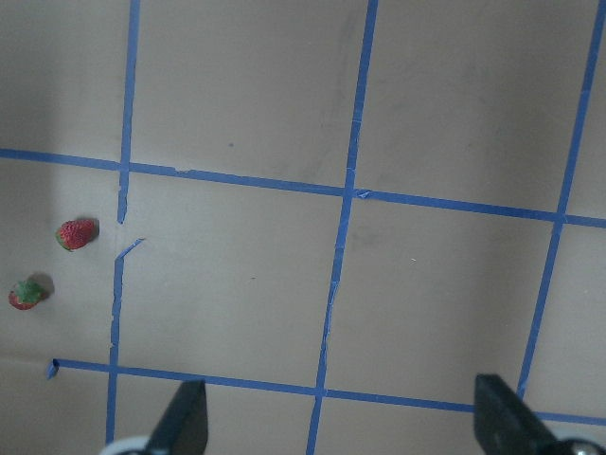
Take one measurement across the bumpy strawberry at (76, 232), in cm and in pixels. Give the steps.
Physical size ≈ 2.9 cm
Opposite edges: (72, 221), (81, 247)
Size in the image = sqrt((81 - 72)^2 + (247 - 221)^2) = 28 px
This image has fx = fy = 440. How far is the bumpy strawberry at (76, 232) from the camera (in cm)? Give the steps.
Depth = focal length * physical size / size in the image = 440 * 2.9 / 28 = 45.6 cm
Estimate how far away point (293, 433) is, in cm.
52.9
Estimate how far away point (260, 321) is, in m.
0.505
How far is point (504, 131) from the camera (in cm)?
46.9
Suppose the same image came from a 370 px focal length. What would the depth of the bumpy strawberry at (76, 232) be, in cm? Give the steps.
Depth = focal length * physical size / size in the image = 370 * 2.9 / 28 = 38.3 cm
